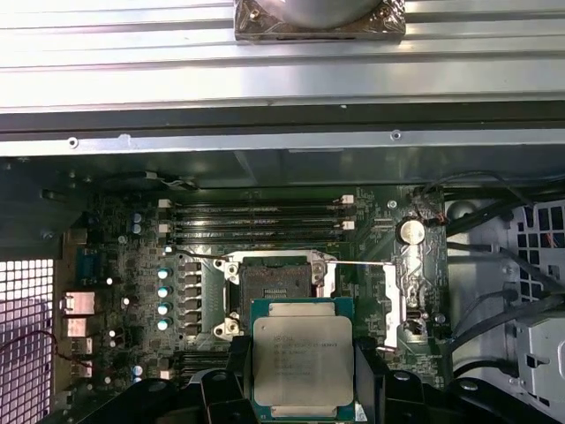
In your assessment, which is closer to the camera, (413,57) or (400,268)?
(400,268)

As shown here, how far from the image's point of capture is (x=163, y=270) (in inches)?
11.23

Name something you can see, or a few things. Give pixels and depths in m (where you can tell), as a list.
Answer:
- cpu cover (399, 296): 0.238 m
- thin wire locking lever (357, 263)

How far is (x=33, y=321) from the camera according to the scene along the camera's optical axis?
0.779 feet

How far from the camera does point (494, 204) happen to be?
29.9cm

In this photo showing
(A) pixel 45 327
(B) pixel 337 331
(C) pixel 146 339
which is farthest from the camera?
(C) pixel 146 339

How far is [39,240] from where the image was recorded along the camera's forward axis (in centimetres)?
23.1

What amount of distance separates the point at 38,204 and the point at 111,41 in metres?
0.201

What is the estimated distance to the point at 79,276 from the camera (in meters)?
0.283

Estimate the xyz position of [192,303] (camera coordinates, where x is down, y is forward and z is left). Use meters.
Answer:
(0.071, 0.284, 0.072)

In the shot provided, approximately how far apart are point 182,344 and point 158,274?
0.061 metres

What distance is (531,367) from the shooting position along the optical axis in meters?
0.204

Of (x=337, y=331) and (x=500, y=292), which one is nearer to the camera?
(x=337, y=331)

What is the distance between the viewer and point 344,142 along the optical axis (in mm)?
147

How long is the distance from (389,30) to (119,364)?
14.57 inches

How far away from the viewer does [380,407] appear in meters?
0.109

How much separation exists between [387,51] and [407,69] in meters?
0.025

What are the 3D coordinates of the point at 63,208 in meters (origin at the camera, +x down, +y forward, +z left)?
(-0.005, 0.232, 0.145)
